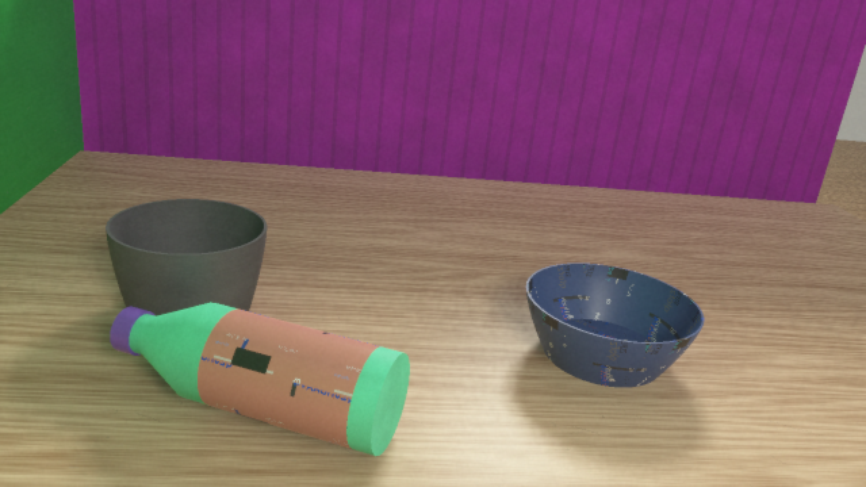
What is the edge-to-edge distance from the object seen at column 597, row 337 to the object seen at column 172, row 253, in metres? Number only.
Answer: 0.203
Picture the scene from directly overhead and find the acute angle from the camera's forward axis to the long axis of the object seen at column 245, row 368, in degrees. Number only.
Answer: 74
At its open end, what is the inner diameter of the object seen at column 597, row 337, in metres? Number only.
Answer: 0.131
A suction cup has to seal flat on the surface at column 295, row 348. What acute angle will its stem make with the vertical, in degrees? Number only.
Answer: 23
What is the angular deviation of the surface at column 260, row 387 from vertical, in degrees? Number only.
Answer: 14
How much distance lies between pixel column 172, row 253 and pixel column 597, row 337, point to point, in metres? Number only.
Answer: 0.299
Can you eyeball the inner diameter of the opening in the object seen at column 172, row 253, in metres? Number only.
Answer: 0.111
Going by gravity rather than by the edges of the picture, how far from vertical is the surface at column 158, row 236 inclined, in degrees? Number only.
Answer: 9
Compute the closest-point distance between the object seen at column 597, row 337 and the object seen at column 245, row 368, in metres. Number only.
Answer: 0.121
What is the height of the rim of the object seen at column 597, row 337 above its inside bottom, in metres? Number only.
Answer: 0.043
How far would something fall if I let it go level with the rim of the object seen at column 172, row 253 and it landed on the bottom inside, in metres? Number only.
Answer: 0.066
